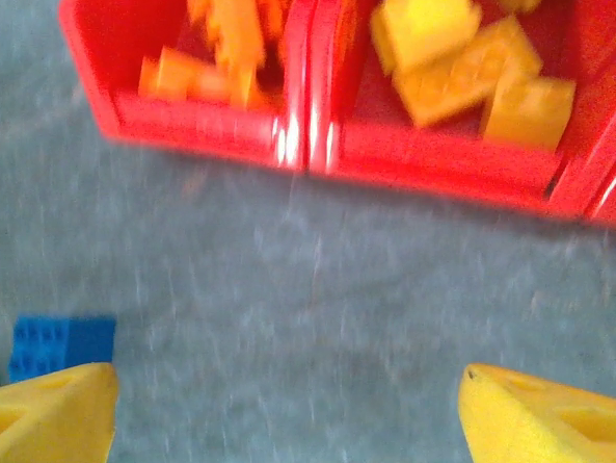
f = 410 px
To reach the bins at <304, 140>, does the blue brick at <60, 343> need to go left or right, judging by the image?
right
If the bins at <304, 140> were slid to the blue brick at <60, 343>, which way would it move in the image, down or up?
down
